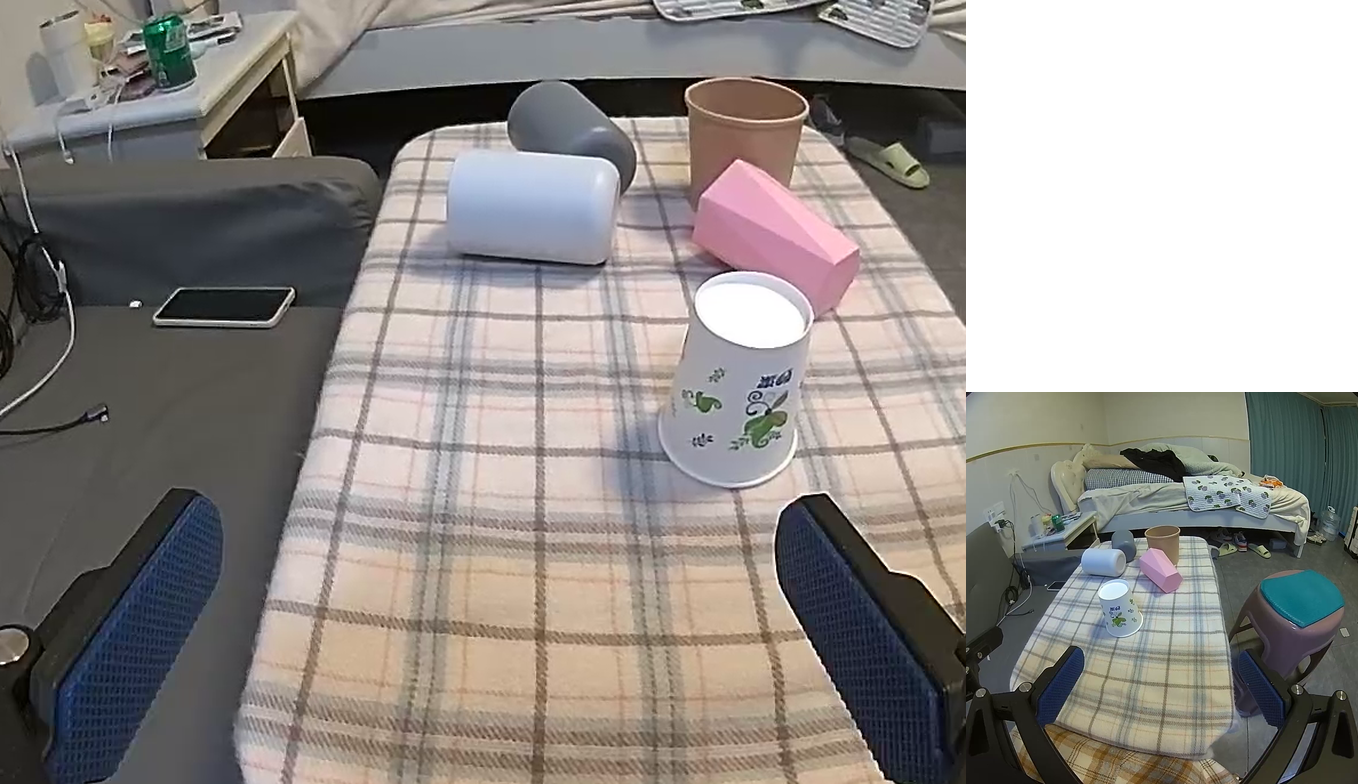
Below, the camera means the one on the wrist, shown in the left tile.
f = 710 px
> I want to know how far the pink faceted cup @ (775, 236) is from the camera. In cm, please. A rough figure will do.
38
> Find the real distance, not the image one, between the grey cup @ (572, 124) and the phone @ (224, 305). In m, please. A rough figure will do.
0.47
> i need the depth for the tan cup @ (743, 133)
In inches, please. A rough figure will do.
16
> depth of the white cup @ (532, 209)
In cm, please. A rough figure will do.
42
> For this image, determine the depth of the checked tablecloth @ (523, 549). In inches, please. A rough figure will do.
12
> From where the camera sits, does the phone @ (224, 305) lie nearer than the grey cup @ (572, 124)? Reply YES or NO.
NO
